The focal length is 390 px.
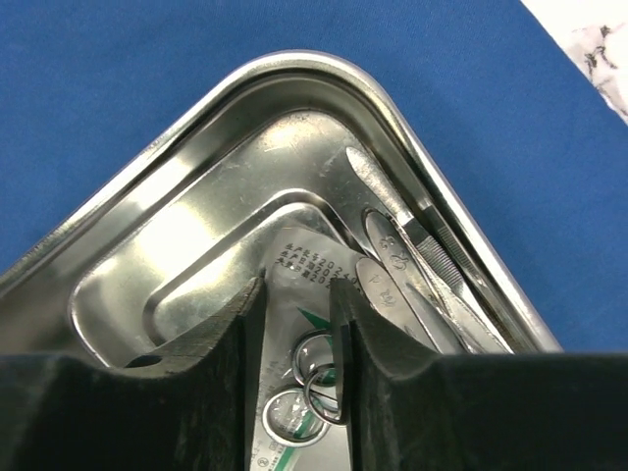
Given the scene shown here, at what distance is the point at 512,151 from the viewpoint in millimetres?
140

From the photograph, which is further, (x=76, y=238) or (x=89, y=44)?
(x=89, y=44)

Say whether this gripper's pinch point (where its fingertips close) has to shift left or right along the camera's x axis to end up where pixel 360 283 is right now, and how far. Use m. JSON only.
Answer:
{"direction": "right", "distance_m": 0.024}

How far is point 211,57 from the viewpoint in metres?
0.137

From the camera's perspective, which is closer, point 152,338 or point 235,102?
point 235,102

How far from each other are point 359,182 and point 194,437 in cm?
10.6

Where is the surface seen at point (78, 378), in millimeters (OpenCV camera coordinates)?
(-21, 12, 33)

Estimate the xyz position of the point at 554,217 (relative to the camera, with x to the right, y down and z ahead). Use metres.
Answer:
(0.090, -0.008, 0.144)

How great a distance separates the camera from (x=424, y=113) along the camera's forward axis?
0.453 ft

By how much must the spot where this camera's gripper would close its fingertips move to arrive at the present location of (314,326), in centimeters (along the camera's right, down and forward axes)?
(0.6, 1.7, 0.5)

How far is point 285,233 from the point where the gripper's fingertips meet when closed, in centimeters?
2.1

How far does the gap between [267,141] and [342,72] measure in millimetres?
51

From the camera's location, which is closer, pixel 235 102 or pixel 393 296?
pixel 235 102

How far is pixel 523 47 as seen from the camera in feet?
0.435

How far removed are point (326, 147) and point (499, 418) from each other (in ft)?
0.399

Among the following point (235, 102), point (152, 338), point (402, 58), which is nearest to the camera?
point (235, 102)

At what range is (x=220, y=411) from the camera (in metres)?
0.067

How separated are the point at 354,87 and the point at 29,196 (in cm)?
13.4

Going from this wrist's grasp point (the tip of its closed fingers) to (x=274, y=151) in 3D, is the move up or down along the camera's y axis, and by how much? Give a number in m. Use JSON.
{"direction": "up", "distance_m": 0.050}

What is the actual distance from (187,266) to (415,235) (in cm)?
9.0

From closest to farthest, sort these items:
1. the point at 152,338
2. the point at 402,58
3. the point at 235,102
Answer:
the point at 235,102, the point at 402,58, the point at 152,338

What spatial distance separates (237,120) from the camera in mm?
124

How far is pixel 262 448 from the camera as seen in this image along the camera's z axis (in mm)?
164

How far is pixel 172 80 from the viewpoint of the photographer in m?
0.139

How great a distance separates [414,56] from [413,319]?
0.096 meters

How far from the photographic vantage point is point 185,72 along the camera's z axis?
13.8cm

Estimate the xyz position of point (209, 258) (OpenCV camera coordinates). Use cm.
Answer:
(-4.2, 0.8, 15.3)
